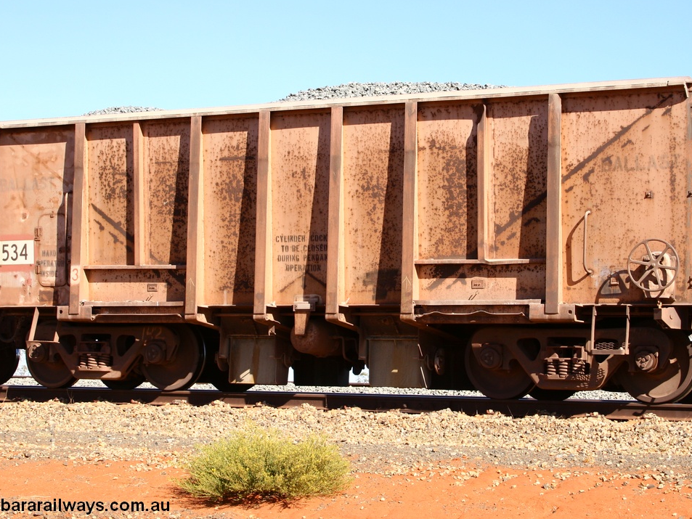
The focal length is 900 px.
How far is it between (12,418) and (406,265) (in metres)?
4.80

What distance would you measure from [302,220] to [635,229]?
3.90 m

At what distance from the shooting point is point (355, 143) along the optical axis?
35.0 feet

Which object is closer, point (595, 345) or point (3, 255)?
point (595, 345)

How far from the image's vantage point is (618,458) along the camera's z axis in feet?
24.4

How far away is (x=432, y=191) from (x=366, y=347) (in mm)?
2096

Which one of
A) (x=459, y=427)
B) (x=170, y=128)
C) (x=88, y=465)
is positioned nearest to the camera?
(x=88, y=465)

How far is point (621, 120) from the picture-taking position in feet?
31.3

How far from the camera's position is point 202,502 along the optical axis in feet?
21.1

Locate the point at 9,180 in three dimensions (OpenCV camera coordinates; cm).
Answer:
(-453, -107, 1231)

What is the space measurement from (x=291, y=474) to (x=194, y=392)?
531 cm

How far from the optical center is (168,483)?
7.03m

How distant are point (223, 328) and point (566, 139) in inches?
193

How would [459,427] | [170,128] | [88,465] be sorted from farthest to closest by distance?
[170,128] → [459,427] → [88,465]

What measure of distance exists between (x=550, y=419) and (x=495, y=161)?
2914 millimetres

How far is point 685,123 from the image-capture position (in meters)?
9.22

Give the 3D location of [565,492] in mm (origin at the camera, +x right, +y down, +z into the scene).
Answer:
(1561, 1659, 6360)

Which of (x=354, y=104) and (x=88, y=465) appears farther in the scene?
(x=354, y=104)

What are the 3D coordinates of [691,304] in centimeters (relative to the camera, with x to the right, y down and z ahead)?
(358, 47, 916)

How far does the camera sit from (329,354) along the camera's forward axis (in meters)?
11.3

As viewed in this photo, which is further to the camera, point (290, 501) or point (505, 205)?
point (505, 205)

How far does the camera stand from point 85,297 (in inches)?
460

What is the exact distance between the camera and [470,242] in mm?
10069
